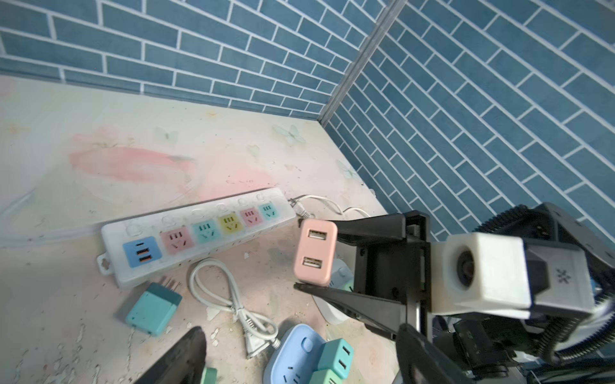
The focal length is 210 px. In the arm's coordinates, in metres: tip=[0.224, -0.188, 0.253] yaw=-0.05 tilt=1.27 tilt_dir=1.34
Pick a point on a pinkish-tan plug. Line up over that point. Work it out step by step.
Pinkish-tan plug: at (315, 232)
Going straight down, the gripper lands: below the picture
Gap right in the picture ≈ 0.018 m
Gap up in the picture ≈ 0.061 m
Picture right, in the arm's axes = (cos(yaw), sin(yaw)) = (cos(-0.05), sin(-0.05)) = (0.999, -0.050)
Picture up, in the arm's axes = (-sin(yaw), cos(yaw)) = (0.050, 0.999)
Move = gap right × picture right + gap up × picture up = 0.018 × (0.999, -0.050) + 0.061 × (0.050, 0.999) = (0.021, 0.060) m
Goal = tip + move = (0.224, -0.188) + (0.021, 0.060) = (0.245, -0.128) m
Distance to move = √(0.021² + 0.060²) = 0.064 m
Lined up before the move (within 0.02 m)? 0.064 ≥ 0.02, so no
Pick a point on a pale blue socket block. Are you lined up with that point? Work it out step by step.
Pale blue socket block: at (300, 342)
Going straight down, the gripper lands: below the picture
Gap right in the picture ≈ 0.129 m
Gap up in the picture ≈ 0.052 m
Picture right, in the arm's axes = (cos(yaw), sin(yaw)) = (cos(-0.05), sin(-0.05)) = (0.999, -0.050)
Picture up, in the arm's axes = (-sin(yaw), cos(yaw)) = (0.050, 0.999)
Move = gap right × picture right + gap up × picture up = 0.129 × (0.999, -0.050) + 0.052 × (0.050, 0.999) = (0.131, 0.045) m
Goal = tip + move = (0.224, -0.188) + (0.131, 0.045) = (0.355, -0.143) m
Distance to move = √(0.131² + 0.045²) = 0.139 m
Lined up (within 0.02 m)? 0.139 ≥ 0.02, so no
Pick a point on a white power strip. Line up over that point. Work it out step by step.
White power strip: at (212, 212)
Going straight down, the gripper lands: below the picture
Gap right in the picture ≈ -0.043 m
Gap up in the picture ≈ 0.208 m
Picture right, in the arm's axes = (cos(yaw), sin(yaw)) = (cos(-0.05), sin(-0.05)) = (0.999, -0.050)
Picture up, in the arm's axes = (-sin(yaw), cos(yaw)) = (0.050, 0.999)
Move = gap right × picture right + gap up × picture up = -0.043 × (0.999, -0.050) + 0.208 × (0.050, 0.999) = (-0.033, 0.210) m
Goal = tip + move = (0.224, -0.188) + (-0.033, 0.210) = (0.191, 0.022) m
Distance to move = √((-0.033)² + 0.210²) = 0.213 m
Lined up before the move (within 0.02 m)? 0.213 ≥ 0.02, so no
